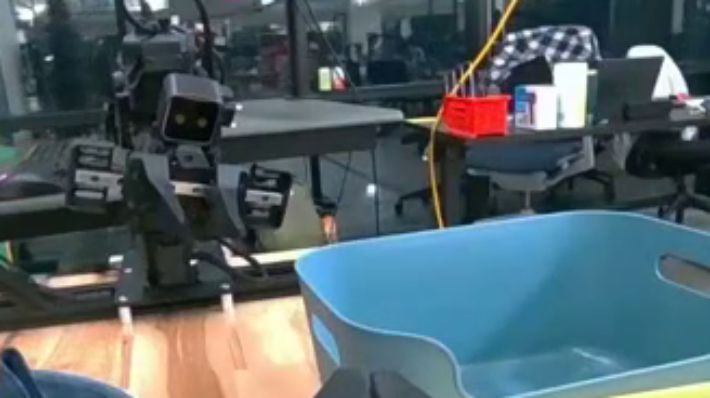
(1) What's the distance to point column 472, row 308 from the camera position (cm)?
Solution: About 53.7 cm
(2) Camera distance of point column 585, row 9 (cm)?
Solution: About 381.6 cm
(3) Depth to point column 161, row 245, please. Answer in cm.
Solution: About 72.7 cm
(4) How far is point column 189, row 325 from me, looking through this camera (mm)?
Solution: About 695 mm
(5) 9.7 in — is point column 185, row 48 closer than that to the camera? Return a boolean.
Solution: False
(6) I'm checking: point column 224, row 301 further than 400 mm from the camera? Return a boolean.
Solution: True
